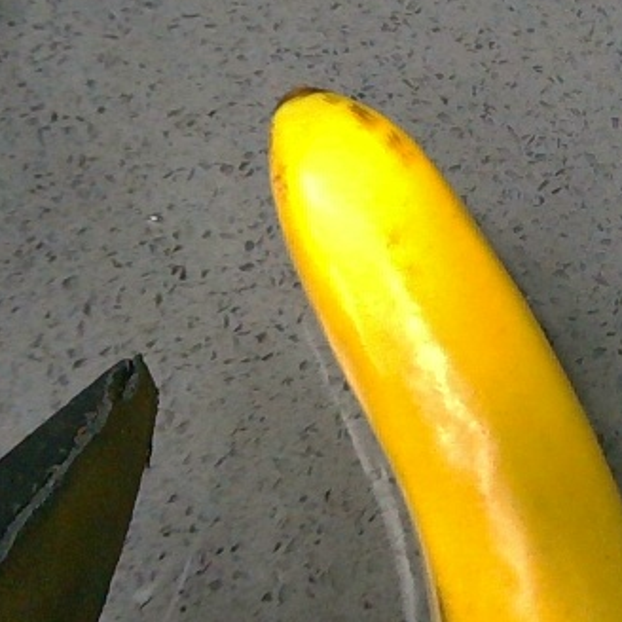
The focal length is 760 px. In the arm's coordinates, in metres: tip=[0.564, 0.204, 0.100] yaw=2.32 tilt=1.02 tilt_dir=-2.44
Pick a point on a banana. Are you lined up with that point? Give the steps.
Banana: at (461, 391)
Where the gripper would land if it went straight down: (408, 422)
Offset right in the picture ≈ 0.008 m
Offset up in the picture ≈ 0.005 m
Picture right, in the arm's axes = (cos(yaw), sin(yaw)) = (cos(2.32), sin(2.32)) = (-0.681, 0.732)
Picture up, in the arm's axes = (-sin(yaw), cos(yaw)) = (-0.732, -0.681)
Move = offset right × picture right + offset up × picture up = 0.008 × (-0.681, 0.732) + 0.005 × (-0.732, -0.681) = (-0.009, 0.002) m
Goal = tip + move = (0.564, 0.204) + (-0.009, 0.002) = (0.555, 0.206) m
Distance to move = √((-0.009)² + 0.002²) = 0.009 m
Lined up (within 0.02 m)? 0.009 < 0.02, so yes
